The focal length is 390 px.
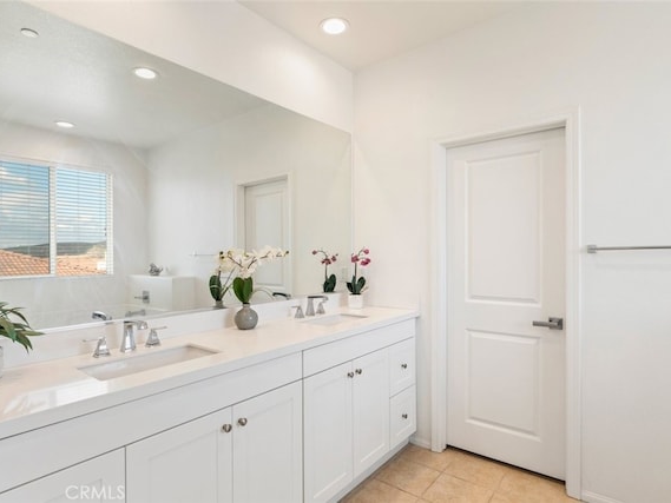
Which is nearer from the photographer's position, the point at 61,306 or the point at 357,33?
the point at 61,306

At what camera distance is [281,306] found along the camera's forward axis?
2.41 m

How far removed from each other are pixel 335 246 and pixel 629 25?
2.00m

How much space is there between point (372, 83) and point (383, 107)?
0.23m

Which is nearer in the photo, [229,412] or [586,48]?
[229,412]

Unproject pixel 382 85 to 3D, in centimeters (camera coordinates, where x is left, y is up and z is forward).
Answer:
(-34, 119, 279)

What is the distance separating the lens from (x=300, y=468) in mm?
1710

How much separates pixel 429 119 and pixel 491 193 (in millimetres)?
638

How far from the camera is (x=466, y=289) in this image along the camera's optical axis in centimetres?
253

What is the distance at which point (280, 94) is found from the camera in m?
2.38

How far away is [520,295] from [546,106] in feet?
3.53

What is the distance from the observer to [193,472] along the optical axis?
4.30 feet

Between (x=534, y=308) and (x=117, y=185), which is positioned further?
(x=534, y=308)

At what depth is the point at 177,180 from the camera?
193cm

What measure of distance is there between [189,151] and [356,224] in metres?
1.34

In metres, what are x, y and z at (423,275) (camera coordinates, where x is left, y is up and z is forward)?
(-0.59, -0.16, 2.60)

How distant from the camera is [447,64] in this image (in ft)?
8.23

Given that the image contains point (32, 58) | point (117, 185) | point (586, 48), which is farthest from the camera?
point (586, 48)

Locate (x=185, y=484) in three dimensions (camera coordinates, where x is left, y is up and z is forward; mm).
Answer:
(497, -774, 1286)

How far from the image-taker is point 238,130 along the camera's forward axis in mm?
2181

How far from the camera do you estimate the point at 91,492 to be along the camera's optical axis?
1.08 meters

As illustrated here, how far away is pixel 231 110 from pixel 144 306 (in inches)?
44.8

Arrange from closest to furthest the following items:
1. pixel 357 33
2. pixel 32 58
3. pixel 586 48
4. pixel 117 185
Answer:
pixel 32 58 → pixel 117 185 → pixel 586 48 → pixel 357 33
